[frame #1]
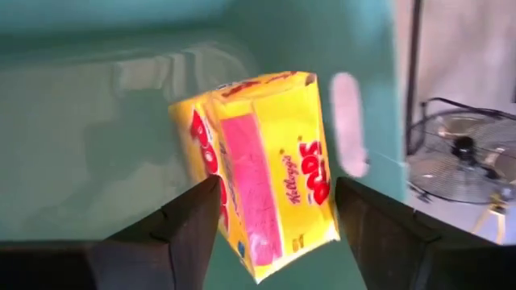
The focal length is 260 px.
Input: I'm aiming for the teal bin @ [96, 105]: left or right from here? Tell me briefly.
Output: I'm going with left.
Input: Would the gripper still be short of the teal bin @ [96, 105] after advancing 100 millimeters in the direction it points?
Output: No.
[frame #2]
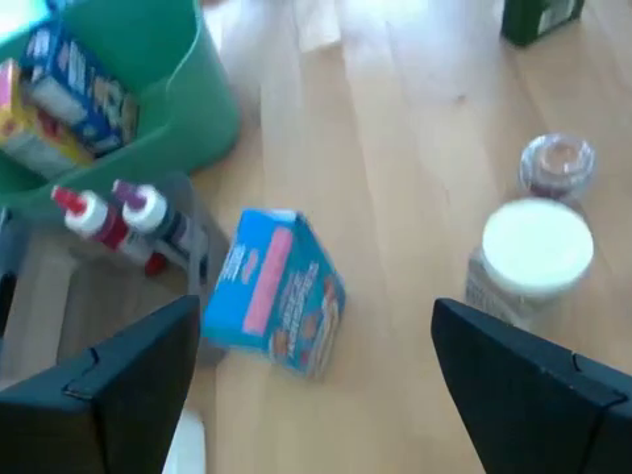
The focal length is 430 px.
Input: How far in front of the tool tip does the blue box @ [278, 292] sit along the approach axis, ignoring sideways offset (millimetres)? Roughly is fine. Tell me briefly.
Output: About 97 millimeters along the axis.
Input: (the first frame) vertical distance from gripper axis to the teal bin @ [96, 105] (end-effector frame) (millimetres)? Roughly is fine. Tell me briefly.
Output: Roughly 19 millimeters up.
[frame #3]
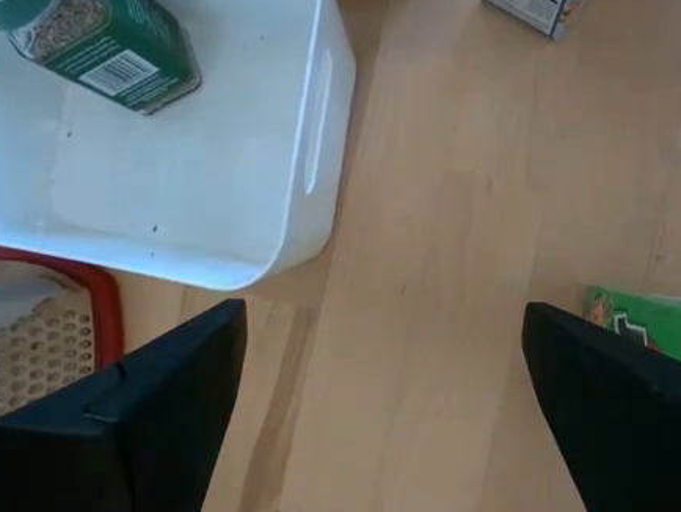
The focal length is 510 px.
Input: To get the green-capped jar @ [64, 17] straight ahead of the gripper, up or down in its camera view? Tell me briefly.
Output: Move the hand up.
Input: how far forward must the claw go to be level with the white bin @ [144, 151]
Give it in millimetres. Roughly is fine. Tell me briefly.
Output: Estimated 190 millimeters.
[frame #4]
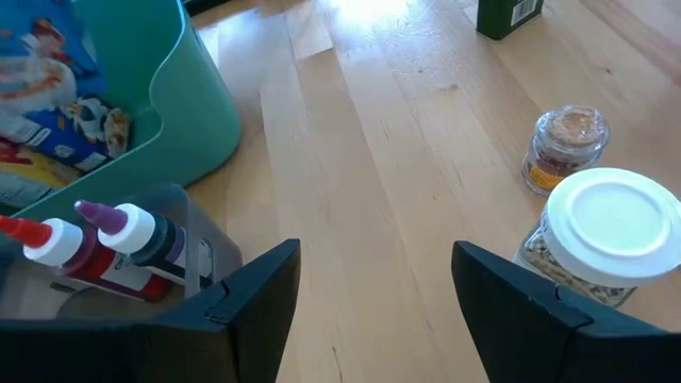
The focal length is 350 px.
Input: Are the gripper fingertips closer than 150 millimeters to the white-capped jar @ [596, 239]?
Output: Yes.
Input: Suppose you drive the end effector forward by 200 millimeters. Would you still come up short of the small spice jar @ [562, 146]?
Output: No.
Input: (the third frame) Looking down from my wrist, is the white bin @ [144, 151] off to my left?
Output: Yes.
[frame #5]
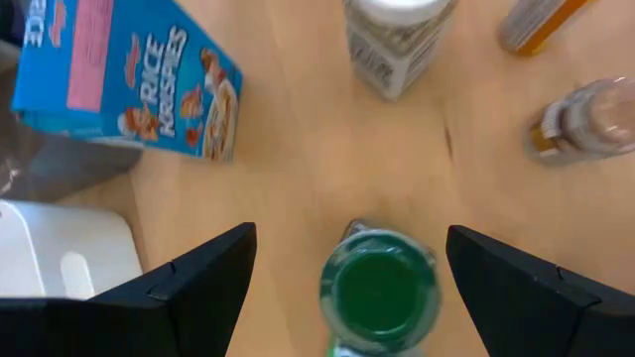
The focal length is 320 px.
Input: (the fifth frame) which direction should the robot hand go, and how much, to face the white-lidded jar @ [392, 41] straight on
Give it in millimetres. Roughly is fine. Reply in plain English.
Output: Needs 22 millimeters right and 66 millimeters up to point at the white-lidded jar @ [392, 41].
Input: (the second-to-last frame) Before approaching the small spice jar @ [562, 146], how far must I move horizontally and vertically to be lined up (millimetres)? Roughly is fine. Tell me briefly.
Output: Jog 120 millimeters right and 13 millimeters up.
